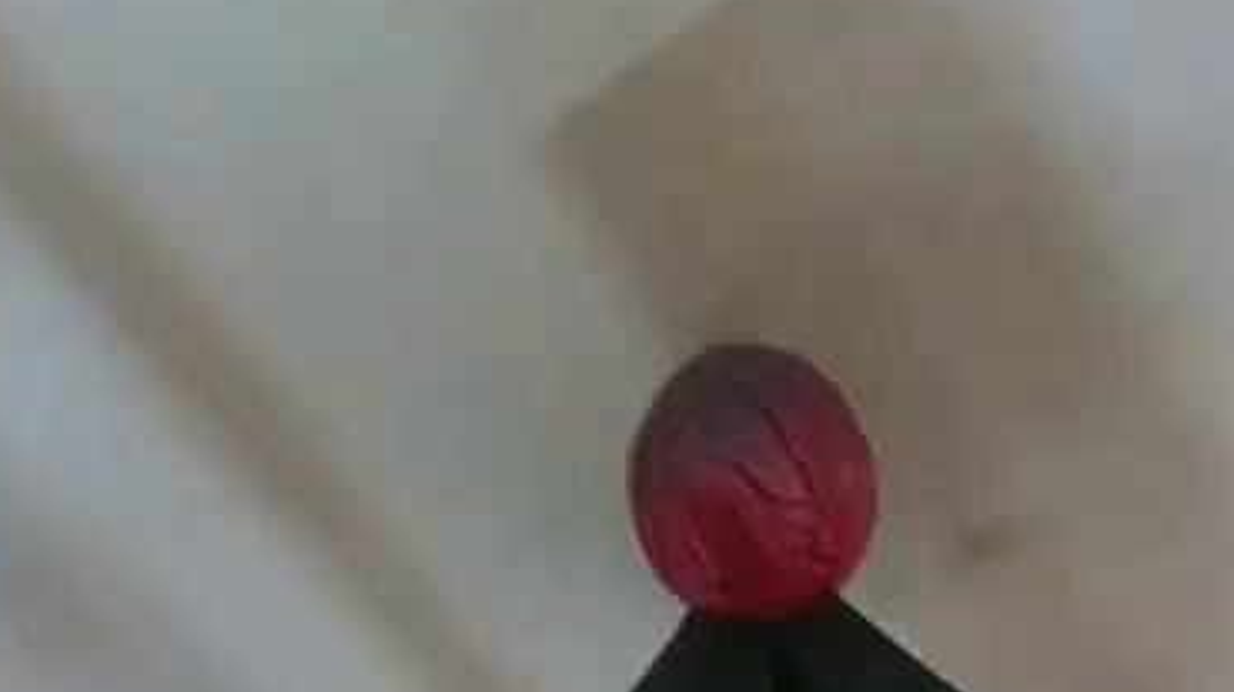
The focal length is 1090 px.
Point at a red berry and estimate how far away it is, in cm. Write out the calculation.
Position in the image: (754, 479)
Edge pixels: (630, 483), (877, 483)
Apparent size = 877 - 630 = 247 px
Physical size: about 2.3 cm
Distance from the camera = focal length * physical size / apparent size = 1090 * 2.3 / 247 = 10.1 cm
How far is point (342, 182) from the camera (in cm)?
9.9
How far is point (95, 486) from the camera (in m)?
0.11
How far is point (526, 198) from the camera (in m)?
0.10
